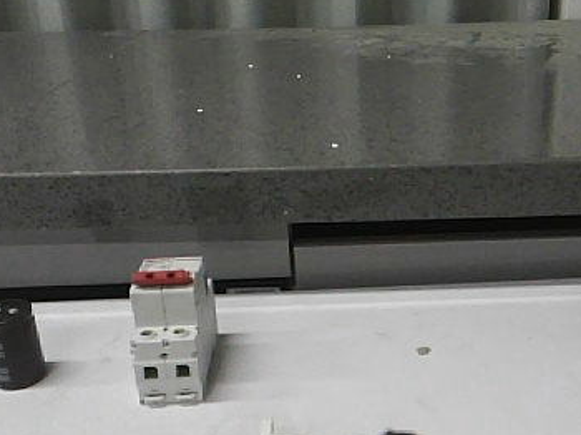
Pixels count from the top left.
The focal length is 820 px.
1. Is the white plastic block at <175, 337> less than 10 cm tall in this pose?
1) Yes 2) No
1)
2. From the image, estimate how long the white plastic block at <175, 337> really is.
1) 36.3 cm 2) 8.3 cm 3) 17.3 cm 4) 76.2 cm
2)
